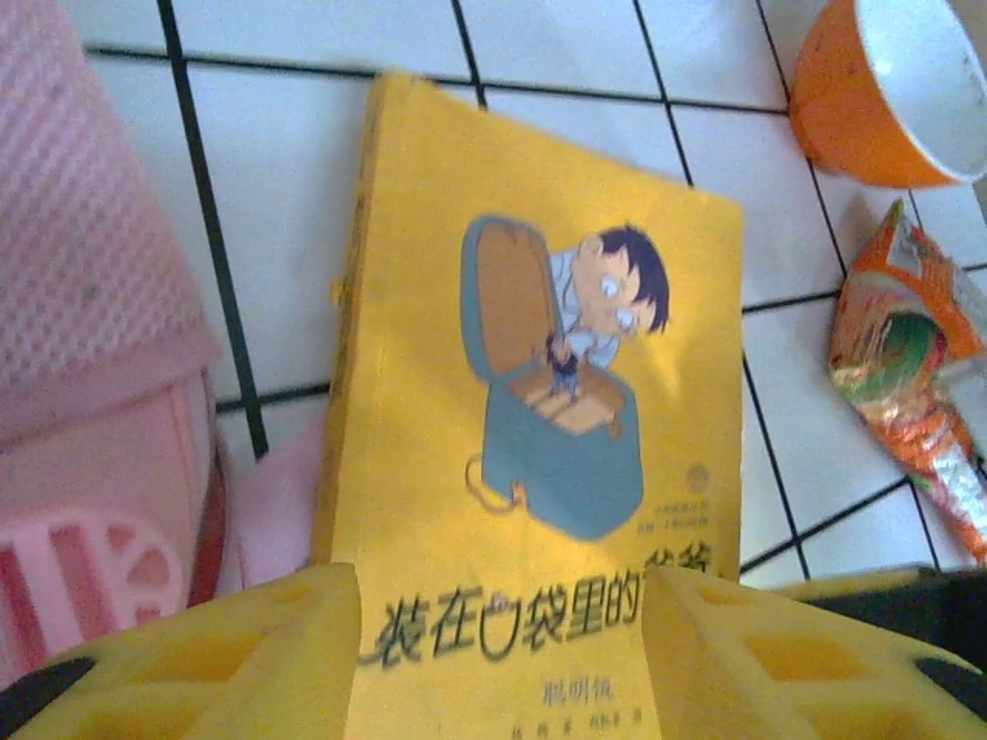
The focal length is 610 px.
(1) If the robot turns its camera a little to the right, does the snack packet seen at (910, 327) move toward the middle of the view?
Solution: Yes.
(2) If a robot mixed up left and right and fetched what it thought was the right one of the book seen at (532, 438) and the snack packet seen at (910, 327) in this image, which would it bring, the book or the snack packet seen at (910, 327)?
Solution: The book.
